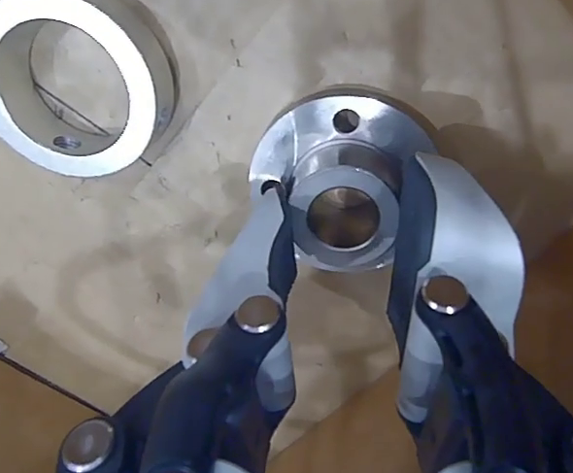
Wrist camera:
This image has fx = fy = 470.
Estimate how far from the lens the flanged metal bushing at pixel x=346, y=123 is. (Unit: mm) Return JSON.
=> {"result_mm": 132}
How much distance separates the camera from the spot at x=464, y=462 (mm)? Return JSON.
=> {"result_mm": 75}
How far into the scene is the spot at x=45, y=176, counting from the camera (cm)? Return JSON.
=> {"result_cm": 16.6}
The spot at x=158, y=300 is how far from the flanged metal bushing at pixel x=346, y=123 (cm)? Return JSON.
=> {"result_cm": 10.1}
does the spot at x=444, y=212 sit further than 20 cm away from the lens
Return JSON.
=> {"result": false}
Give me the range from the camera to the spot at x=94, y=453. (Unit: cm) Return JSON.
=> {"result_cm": 8.0}
